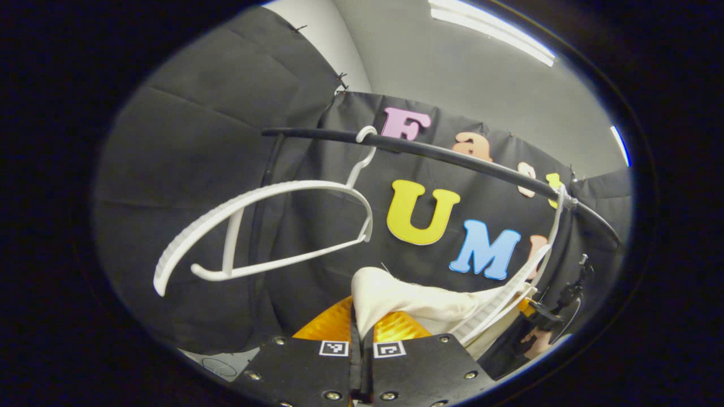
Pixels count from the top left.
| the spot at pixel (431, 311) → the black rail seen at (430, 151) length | 20.2 cm |
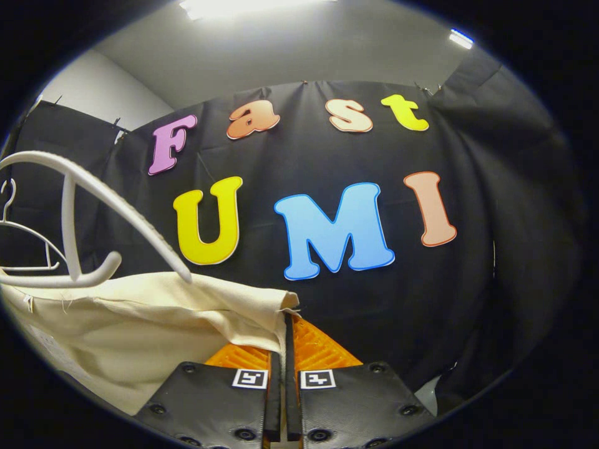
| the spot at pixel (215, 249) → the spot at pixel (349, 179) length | 50.7 cm |
